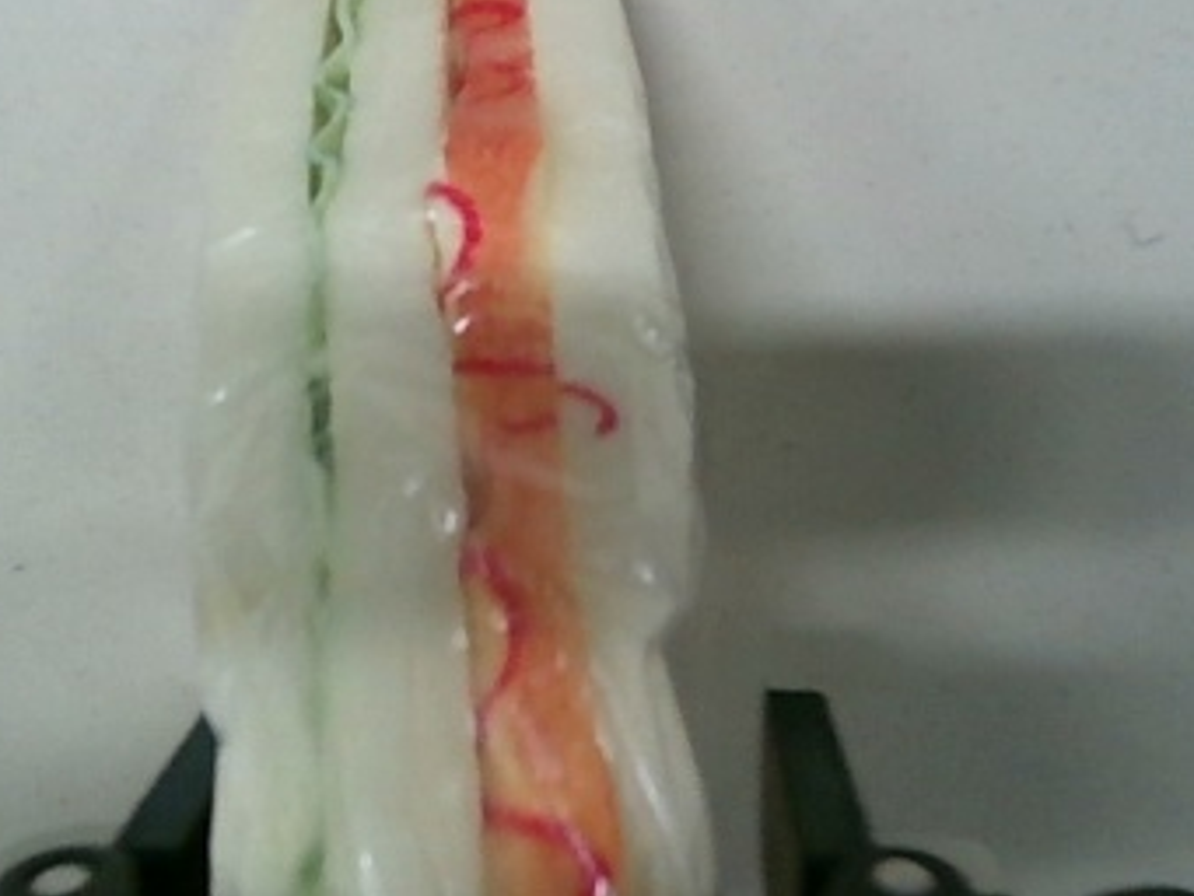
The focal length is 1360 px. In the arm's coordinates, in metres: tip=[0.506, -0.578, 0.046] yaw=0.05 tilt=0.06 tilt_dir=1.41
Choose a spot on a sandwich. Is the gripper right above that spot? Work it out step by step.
Sandwich: pixel (446, 509)
Where the gripper would land: (528, 746)
Offset right in the image ≈ -0.005 m
Offset up in the image ≈ 0.037 m
Image right, in the arm's axes = (cos(yaw), sin(yaw)) = (cos(0.05), sin(0.05)) = (0.999, 0.050)
Image up, in the arm's axes = (-sin(yaw), cos(yaw)) = (-0.050, 0.999)
Move = offset right × image right + offset up × image up = -0.005 × (0.999, 0.050) + 0.037 × (-0.050, 0.999) = (-0.007, 0.037) m
Goal = tip + move = (0.506, -0.578) + (-0.007, 0.037) = (0.499, -0.541) m
Distance to move = √((-0.007)² + 0.037²) = 0.038 m
Lined up (within 0.02 m)? 0.038 ≥ 0.02, so no
